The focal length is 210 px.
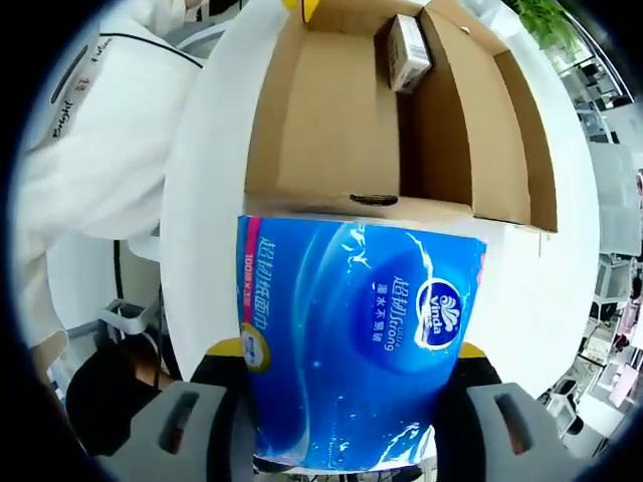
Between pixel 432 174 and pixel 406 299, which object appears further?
pixel 432 174

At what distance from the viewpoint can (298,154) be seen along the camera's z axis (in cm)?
19.7

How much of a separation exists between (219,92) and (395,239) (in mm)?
287

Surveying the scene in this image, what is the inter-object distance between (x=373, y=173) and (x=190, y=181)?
0.204m

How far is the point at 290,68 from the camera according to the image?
7.52 inches

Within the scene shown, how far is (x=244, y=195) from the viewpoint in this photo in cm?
19.7

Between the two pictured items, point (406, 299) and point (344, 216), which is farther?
point (344, 216)

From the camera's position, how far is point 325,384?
6.0cm

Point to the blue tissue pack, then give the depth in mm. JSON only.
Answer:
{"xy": [357, 346], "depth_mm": 60}

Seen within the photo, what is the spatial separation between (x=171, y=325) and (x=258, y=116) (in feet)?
0.902

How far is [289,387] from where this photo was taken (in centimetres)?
6.1

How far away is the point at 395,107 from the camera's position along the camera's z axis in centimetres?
20.6

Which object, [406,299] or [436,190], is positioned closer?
[406,299]

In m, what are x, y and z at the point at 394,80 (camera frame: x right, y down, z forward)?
(0.065, -0.195, 0.190)

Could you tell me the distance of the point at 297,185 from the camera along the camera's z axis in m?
0.198

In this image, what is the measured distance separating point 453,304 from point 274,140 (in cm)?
21.2

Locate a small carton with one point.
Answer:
[406, 50]

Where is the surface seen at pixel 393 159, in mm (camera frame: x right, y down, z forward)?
(58, -91, 208)

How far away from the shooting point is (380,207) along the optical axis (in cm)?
13.0

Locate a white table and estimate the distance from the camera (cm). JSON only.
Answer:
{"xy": [201, 241], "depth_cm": 19.4}
